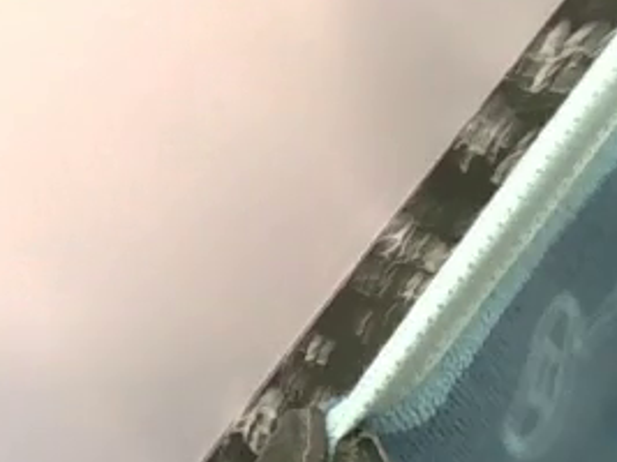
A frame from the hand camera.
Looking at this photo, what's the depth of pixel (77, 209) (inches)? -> Estimated at 26.6 in.
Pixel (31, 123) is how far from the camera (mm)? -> Close to 638 mm.
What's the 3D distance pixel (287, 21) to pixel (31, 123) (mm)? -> Roughly 224 mm.
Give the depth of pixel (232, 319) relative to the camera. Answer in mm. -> 794 mm or so.
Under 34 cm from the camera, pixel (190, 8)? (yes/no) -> no
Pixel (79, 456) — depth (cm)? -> Pixel (79, 456) sits about 73.7 cm away.
